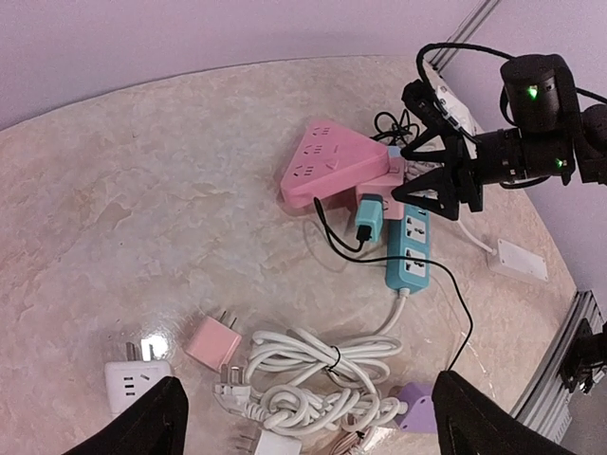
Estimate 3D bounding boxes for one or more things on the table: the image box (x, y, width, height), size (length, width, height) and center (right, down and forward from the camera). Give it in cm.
- white coiled power cord: [214, 289, 195, 148]; [22.4, 12.2, 7.0]; [2.8, 14.8, 30.9] cm

